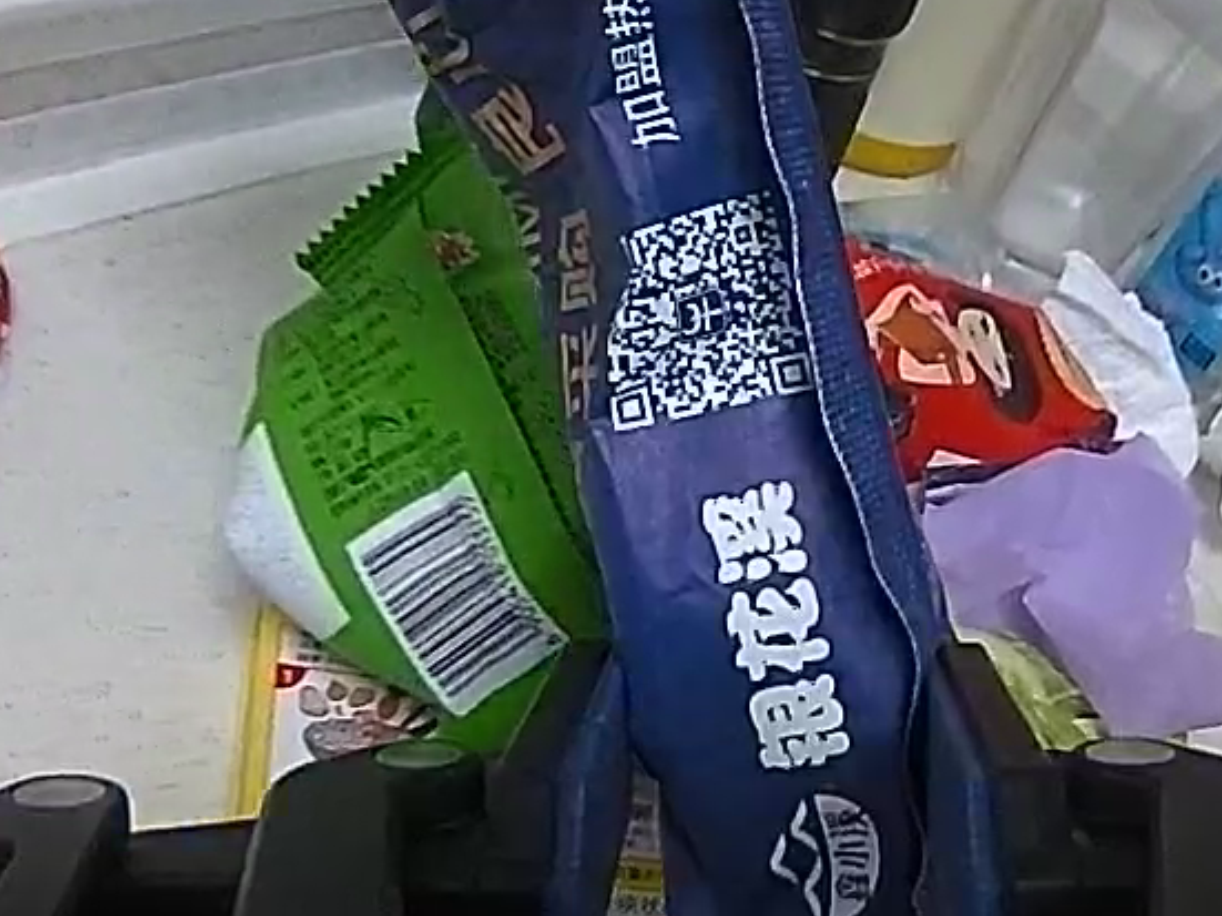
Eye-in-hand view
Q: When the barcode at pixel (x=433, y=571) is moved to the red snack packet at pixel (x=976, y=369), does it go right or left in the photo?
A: right
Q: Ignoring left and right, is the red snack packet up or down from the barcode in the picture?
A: up
